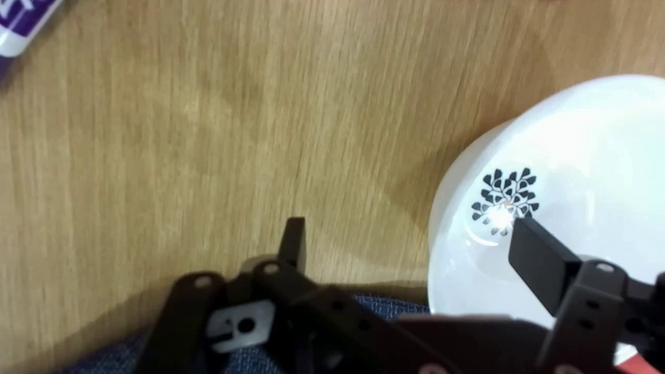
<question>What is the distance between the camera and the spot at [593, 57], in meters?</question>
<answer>0.206</answer>
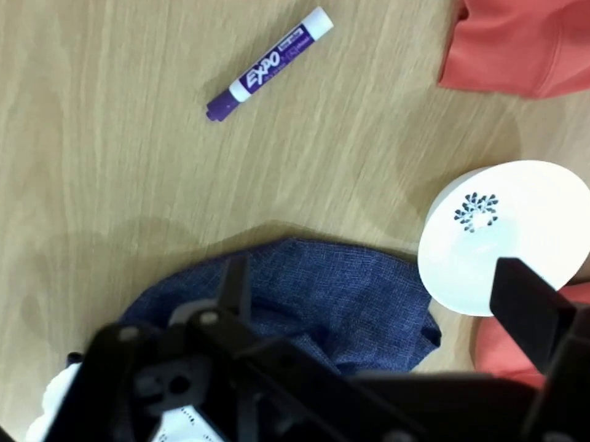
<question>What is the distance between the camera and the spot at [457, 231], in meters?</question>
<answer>0.448</answer>
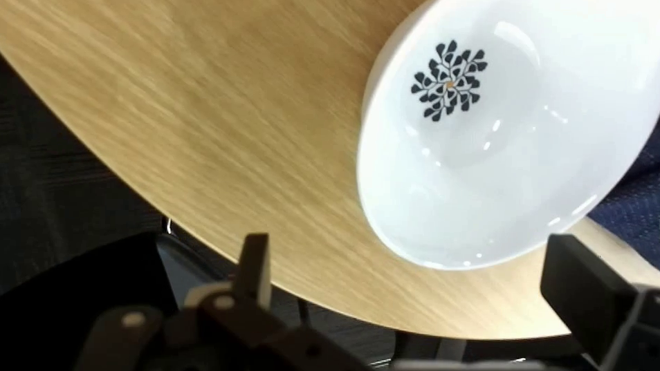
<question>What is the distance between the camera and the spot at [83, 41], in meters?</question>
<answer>0.206</answer>
